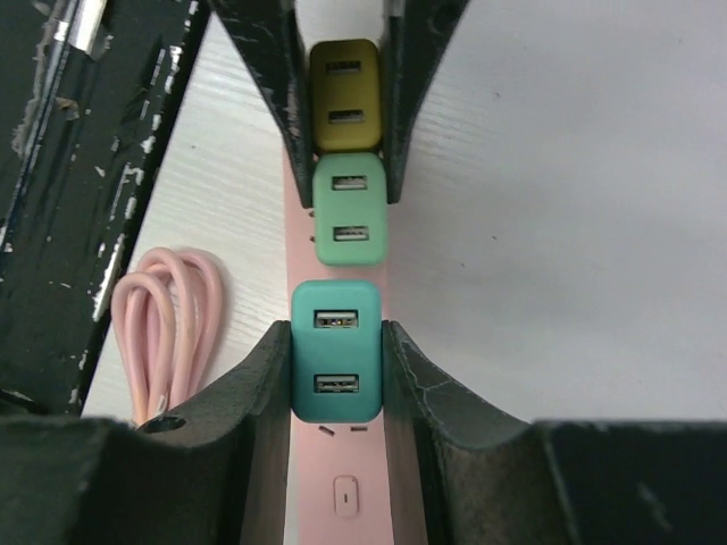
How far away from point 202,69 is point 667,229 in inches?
9.62

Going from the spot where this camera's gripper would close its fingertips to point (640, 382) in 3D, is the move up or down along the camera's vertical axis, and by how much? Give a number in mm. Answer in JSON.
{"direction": "down", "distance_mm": 36}

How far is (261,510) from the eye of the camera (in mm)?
79

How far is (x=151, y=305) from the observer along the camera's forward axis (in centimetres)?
23.1

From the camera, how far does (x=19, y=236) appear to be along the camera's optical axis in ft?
0.815

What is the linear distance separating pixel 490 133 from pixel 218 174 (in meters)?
0.138

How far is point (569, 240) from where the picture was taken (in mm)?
244

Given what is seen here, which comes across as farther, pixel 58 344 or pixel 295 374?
pixel 58 344

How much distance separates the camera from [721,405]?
0.242 meters

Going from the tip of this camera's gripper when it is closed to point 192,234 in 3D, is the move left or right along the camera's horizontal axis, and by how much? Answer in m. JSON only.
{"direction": "left", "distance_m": 0.080}

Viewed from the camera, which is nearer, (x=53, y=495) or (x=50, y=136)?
(x=53, y=495)

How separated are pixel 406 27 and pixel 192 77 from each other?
6.16 inches

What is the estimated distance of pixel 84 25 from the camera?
247 millimetres

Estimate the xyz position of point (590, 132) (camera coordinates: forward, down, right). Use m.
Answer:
(0.244, -0.068, 0.111)

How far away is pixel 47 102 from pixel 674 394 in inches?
13.69

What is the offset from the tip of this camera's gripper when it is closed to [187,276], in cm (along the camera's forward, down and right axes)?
(8.0, -1.5, -7.5)

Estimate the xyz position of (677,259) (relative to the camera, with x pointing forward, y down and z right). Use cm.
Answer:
(24.3, -0.6, 15.2)

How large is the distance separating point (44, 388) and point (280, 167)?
0.169 m

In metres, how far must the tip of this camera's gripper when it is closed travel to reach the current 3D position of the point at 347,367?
0.017

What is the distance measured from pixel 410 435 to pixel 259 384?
34mm

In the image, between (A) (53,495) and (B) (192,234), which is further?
(B) (192,234)

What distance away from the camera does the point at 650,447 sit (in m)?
0.034

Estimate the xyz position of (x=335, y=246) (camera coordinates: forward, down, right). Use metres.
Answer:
(0.171, -0.009, -0.010)

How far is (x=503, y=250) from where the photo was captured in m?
0.244

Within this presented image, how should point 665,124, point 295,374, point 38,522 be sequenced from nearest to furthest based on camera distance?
point 38,522, point 295,374, point 665,124

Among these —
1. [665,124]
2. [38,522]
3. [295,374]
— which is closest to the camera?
[38,522]

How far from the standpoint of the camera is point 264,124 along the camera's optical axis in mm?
247
